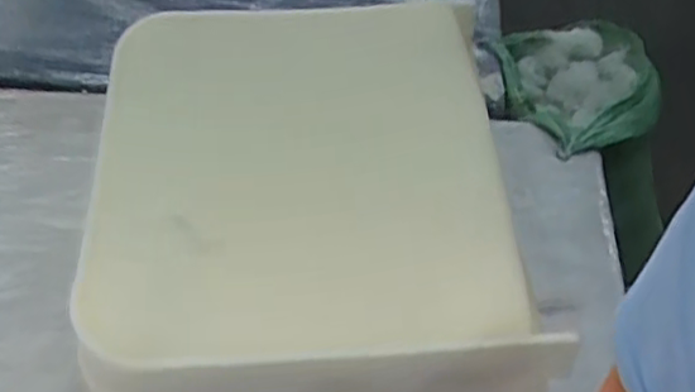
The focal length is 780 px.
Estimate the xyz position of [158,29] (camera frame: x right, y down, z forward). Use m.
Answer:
(-0.209, -0.184, 0.860)

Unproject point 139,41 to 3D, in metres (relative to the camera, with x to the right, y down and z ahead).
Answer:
(-0.229, -0.170, 0.854)

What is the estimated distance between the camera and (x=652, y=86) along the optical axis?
43.02 inches

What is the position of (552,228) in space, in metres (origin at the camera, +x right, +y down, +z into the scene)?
(0.239, 0.037, 0.921)

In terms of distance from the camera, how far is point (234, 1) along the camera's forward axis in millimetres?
1244

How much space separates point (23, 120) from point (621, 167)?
0.85 meters

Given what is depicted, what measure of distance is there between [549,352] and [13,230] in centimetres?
63.7

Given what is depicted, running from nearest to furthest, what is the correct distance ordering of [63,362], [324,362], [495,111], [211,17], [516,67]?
[324,362]
[63,362]
[211,17]
[495,111]
[516,67]

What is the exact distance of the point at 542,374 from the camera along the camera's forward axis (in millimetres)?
683

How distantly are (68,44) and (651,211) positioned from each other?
896 millimetres

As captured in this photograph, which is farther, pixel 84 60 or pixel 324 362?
pixel 84 60

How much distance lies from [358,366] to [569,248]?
1.205 feet

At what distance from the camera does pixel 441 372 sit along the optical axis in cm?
67.7

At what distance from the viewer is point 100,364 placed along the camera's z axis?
2.116 feet

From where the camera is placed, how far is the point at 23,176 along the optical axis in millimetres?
995

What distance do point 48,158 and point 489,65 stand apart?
61.4 cm

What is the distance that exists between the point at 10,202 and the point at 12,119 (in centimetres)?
17.4

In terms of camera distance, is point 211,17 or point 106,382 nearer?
point 106,382

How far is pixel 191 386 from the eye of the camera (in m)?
0.66

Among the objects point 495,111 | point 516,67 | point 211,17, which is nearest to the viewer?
point 211,17

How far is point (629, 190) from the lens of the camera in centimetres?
114.8

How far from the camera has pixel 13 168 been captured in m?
1.01

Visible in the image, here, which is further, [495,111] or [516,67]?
[516,67]
